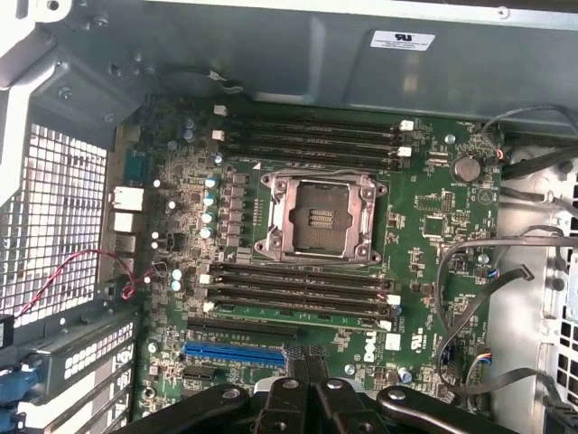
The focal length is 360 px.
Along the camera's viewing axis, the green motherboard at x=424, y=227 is 290 mm out.
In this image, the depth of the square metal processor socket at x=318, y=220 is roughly 291 mm.
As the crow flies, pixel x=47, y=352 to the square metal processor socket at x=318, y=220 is 199 mm.
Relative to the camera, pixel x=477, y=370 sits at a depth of 284 mm.
